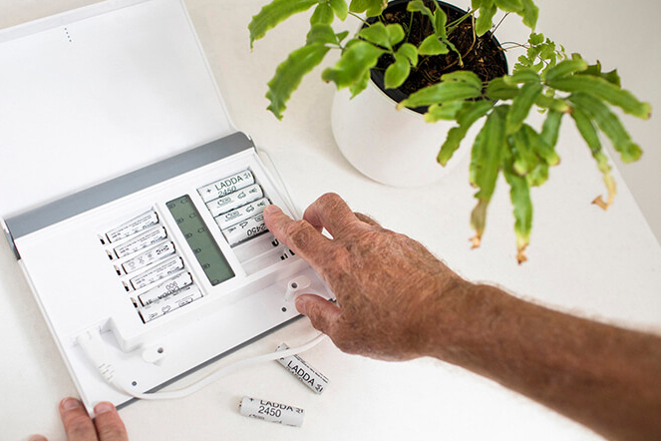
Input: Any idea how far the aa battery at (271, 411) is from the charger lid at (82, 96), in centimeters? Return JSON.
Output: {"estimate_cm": 30.1}
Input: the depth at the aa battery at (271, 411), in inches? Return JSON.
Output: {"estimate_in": 23.6}
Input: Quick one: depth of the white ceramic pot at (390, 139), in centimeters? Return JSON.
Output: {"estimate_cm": 63.5}
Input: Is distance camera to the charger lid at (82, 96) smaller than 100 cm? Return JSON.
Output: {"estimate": true}
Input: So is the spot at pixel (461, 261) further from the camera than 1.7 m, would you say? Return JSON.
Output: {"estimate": false}
